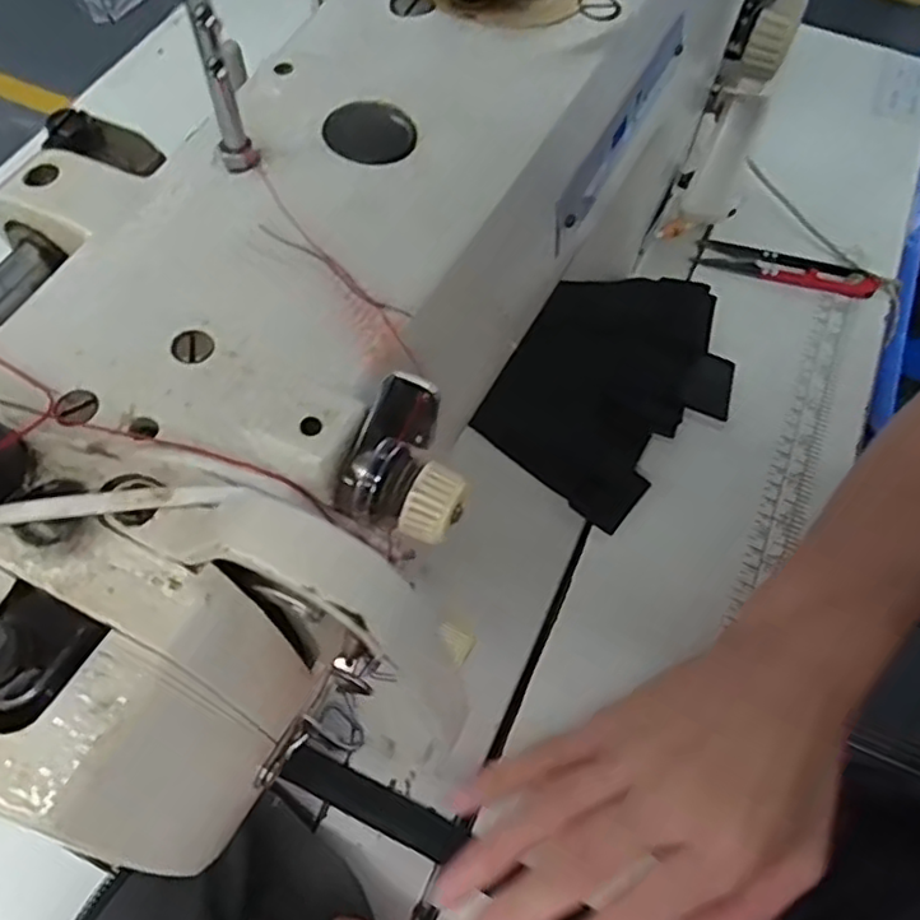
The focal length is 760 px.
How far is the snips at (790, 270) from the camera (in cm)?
44.8
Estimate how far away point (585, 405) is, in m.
0.377
